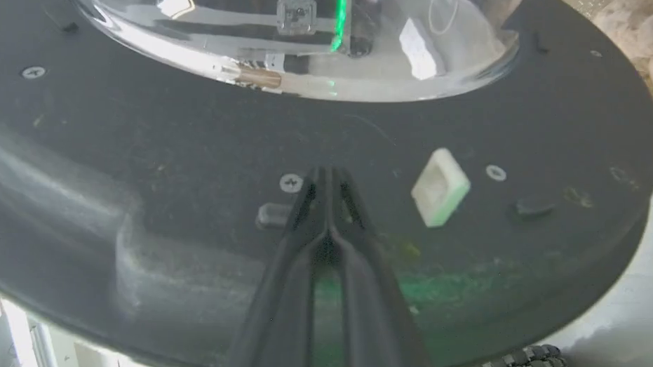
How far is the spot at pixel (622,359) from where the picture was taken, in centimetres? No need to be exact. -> The camera is 51 cm from the spot at pixel (622,359).
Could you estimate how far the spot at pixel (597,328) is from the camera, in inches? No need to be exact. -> I'd say 22 in.
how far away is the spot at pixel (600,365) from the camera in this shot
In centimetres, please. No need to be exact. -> Somewhere near 54 cm.
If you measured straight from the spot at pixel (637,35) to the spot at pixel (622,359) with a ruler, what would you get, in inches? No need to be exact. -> Roughly 18 in.
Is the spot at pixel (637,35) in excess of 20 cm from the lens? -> yep
